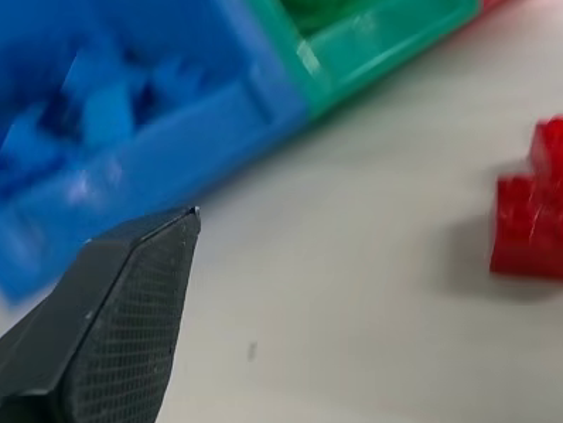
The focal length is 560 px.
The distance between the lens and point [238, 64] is 21.4 cm.
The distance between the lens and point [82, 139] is 22.5 cm.
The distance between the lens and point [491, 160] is 22.6 cm.
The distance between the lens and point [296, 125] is 21.9 cm.
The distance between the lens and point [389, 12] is 24.2 cm.
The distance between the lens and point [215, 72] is 23.0 cm.
